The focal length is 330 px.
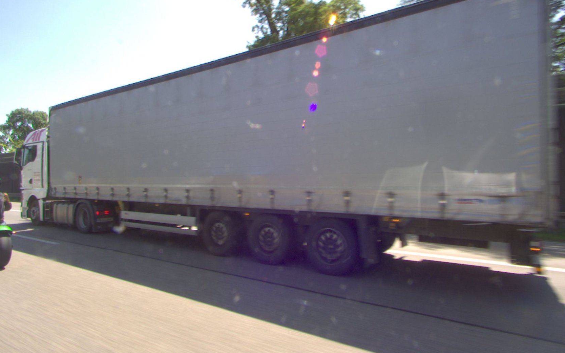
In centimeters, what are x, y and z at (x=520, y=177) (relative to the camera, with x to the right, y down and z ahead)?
(304, 1, 422)

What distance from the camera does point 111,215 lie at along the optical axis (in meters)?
9.86

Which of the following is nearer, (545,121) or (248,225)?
(545,121)

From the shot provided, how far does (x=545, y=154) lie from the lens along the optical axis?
154 inches

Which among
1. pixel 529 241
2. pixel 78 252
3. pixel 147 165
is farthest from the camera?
pixel 147 165

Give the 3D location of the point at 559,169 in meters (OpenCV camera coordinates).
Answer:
(3.23, -0.08, 3.85)

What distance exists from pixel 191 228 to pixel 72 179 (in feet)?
14.9

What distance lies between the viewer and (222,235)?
23.0 ft

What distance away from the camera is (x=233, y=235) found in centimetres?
682

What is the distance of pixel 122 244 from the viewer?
853 centimetres

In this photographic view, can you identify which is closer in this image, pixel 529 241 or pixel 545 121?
pixel 545 121

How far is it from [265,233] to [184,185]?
2407 millimetres

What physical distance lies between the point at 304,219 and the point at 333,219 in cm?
86

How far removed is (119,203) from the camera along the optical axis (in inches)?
418

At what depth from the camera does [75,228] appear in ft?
37.5

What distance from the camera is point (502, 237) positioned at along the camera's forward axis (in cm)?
452

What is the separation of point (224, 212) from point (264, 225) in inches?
41.4

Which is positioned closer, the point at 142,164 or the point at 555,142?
the point at 555,142

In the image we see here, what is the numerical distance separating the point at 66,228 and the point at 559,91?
13.5 meters

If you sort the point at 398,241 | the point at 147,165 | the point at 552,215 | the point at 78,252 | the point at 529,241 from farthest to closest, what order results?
the point at 147,165 → the point at 78,252 → the point at 398,241 → the point at 529,241 → the point at 552,215

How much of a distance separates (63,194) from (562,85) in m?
12.7

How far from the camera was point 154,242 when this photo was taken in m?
8.66

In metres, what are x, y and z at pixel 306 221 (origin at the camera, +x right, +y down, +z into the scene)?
(0.45, 0.82, 6.35)
